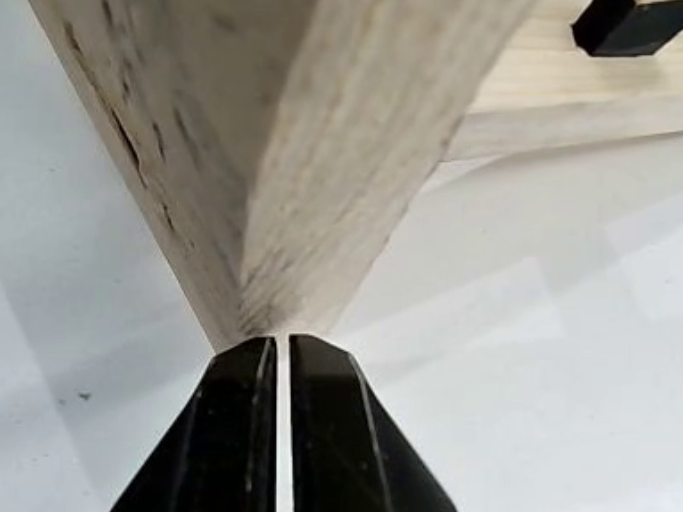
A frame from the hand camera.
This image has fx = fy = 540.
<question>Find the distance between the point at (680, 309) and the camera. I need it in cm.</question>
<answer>About 17.4 cm</answer>
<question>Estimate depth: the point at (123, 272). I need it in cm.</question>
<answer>About 14.5 cm</answer>
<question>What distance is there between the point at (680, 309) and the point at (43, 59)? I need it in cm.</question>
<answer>About 21.1 cm</answer>
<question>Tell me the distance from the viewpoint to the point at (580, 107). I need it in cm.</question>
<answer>About 15.2 cm</answer>
